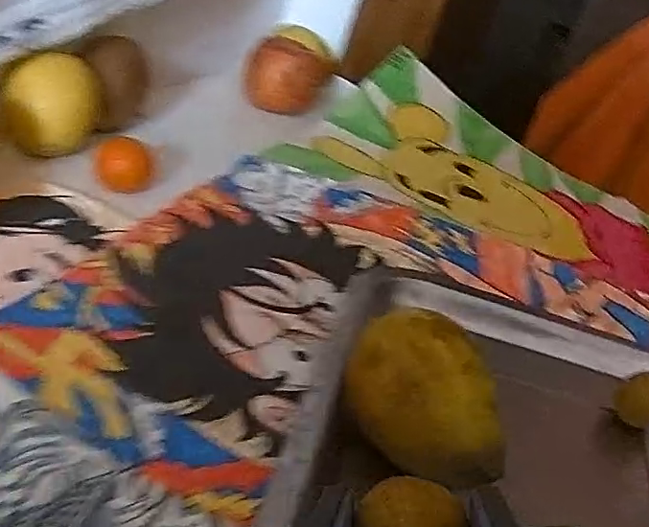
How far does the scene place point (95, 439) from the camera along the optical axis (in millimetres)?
220

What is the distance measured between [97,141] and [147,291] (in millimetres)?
161

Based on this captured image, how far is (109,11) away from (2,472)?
29.6 cm

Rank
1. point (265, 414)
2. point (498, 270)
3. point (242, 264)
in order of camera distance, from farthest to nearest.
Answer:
point (498, 270), point (242, 264), point (265, 414)

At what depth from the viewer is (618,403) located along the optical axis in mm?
308

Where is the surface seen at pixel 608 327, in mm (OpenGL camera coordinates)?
(158, -34, -375)

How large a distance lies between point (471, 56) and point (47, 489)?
74.7 centimetres

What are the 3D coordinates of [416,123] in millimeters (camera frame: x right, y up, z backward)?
(77, 120, -598)

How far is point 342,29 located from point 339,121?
0.127m

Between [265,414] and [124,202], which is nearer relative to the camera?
[265,414]

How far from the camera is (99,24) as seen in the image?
1.407 feet

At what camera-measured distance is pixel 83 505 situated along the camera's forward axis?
0.643ft

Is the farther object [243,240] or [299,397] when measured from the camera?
[243,240]

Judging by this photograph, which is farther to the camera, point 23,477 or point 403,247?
point 403,247

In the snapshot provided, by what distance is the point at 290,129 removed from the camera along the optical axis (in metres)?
0.536

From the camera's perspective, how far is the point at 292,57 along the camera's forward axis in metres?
0.541

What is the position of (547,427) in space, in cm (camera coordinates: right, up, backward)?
(9.7, -7.1, -29.4)

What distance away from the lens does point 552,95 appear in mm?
798

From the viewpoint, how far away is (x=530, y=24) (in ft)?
2.555

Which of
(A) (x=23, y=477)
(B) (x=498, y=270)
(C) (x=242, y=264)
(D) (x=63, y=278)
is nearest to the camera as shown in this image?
(A) (x=23, y=477)

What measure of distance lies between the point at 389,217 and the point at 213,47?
25.2 centimetres

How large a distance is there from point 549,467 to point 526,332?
0.095m

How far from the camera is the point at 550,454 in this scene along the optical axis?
0.279 metres
